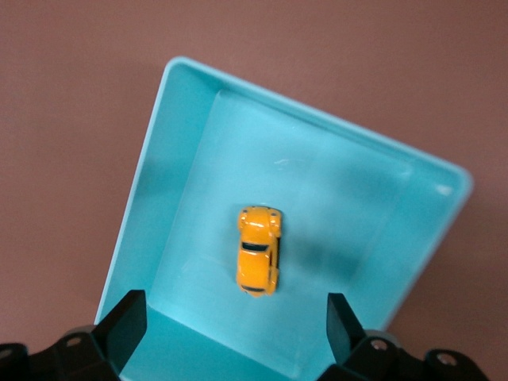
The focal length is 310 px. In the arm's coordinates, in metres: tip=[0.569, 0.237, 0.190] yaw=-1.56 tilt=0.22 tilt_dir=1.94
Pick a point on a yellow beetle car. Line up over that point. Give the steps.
Yellow beetle car: at (258, 221)
Going straight down, the gripper lands at: (279, 225)
Error right in the image ≈ -0.022 m
Error up in the image ≈ 0.006 m
Image right, in the arm's axes = (cos(yaw), sin(yaw)) = (cos(-1.56), sin(-1.56)) = (0.011, -1.000)
Image up, in the arm's axes = (-sin(yaw), cos(yaw)) = (1.000, 0.011)
Move = error right · image right + error up · image up = -0.022 · (0.011, -1.000) + 0.006 · (1.000, 0.011) = (0.006, 0.022) m
New position = tip + move = (0.569, 0.237) + (0.006, 0.022) = (0.575, 0.259) m
Length of the move = √(0.006² + 0.022²) = 0.023 m
Lined up to begin with (within 0.02 m)? 0.023 ≥ 0.02, so no
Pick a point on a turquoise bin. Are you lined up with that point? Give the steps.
Turquoise bin: at (369, 204)
Going straight down, the gripper lands at: (279, 225)
Error right in the image ≈ 0.093 m
Error up in the image ≈ 0.022 m
Image right, in the arm's axes = (cos(yaw), sin(yaw)) = (cos(-1.56), sin(-1.56)) = (0.011, -1.000)
Image up, in the arm's axes = (-sin(yaw), cos(yaw)) = (1.000, 0.011)
Move = error right · image right + error up · image up = 0.093 · (0.011, -1.000) + 0.022 · (1.000, 0.011) = (0.023, -0.093) m
New position = tip + move = (0.569, 0.237) + (0.023, -0.093) = (0.592, 0.144) m
Length of the move = √(0.023² + (-0.093)²) = 0.096 m
Lined up (within 0.02 m)? 0.096 ≥ 0.02, so no
